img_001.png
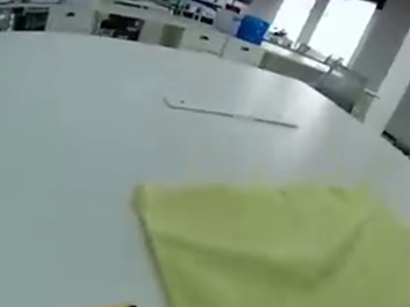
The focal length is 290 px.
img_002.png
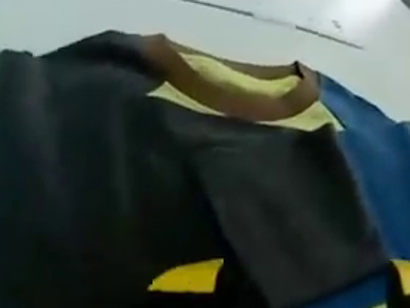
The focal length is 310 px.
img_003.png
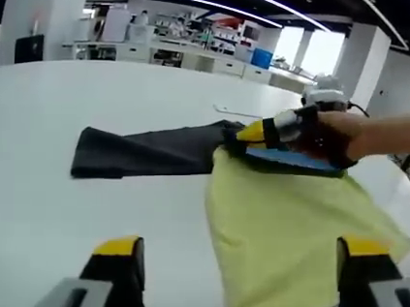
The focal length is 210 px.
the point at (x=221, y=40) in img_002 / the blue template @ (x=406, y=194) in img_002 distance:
7.7 in
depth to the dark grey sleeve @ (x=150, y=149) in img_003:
12.7 in
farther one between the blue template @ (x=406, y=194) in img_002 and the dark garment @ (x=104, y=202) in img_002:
the blue template
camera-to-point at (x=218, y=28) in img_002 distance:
10.3 in
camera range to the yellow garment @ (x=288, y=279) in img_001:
8.7 in
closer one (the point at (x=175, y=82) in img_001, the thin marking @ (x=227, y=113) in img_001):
the thin marking @ (x=227, y=113) in img_001
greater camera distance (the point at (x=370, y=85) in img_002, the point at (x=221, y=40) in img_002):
the point at (x=370, y=85) in img_002
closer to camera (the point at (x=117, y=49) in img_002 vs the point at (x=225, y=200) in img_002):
the point at (x=225, y=200) in img_002
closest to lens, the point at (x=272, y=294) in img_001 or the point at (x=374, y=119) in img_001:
the point at (x=272, y=294) in img_001
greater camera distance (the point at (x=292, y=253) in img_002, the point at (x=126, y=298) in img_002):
the point at (x=292, y=253) in img_002
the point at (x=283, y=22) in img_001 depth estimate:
251.2 in
